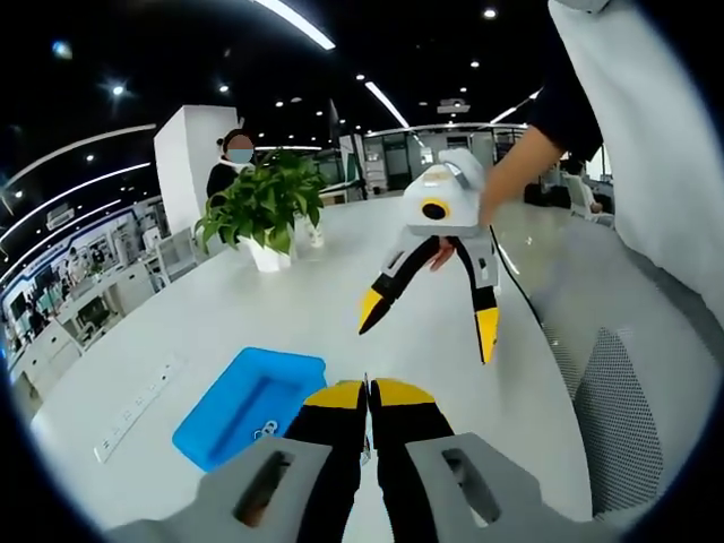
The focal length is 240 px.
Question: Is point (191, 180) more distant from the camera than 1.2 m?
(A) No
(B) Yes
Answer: B

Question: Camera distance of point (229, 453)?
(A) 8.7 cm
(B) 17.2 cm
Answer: B

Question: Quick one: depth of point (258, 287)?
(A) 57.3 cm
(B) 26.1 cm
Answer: A

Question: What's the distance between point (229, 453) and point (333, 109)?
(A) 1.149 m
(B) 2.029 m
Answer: B

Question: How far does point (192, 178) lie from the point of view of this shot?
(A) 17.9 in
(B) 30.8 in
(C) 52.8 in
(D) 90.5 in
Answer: D

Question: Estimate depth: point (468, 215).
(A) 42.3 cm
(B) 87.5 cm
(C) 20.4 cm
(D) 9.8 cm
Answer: C

